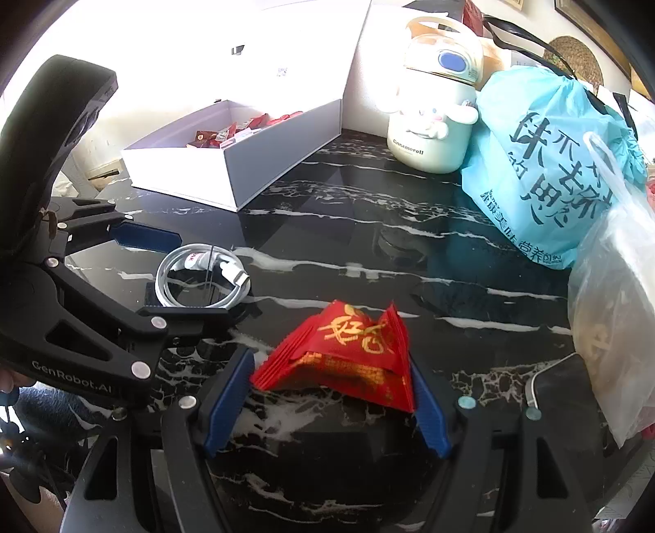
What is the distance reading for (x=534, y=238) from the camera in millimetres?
158

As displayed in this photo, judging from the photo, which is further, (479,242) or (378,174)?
(378,174)

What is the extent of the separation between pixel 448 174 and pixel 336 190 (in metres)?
0.149

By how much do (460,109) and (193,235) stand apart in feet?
0.854

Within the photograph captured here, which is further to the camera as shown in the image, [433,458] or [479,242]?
[479,242]

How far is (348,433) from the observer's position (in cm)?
10.3

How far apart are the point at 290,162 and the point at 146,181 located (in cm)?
18.8

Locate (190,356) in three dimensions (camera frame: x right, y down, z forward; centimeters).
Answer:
(-7.7, 4.1, 12.4)

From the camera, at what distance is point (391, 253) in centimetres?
17.3

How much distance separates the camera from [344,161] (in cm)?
26.6

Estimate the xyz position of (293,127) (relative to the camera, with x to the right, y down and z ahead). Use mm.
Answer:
(-34, -160, 222)

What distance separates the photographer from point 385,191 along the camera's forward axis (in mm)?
226

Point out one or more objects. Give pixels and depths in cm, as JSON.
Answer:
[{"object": "red snack packet", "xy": [344, 352], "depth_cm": 9.2}]

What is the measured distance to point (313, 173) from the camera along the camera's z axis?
0.807 feet

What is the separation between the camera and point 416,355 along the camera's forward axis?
0.097 m

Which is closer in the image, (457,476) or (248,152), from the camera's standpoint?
(457,476)

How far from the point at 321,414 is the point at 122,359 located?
3.52 inches

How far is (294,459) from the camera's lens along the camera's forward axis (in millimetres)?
94
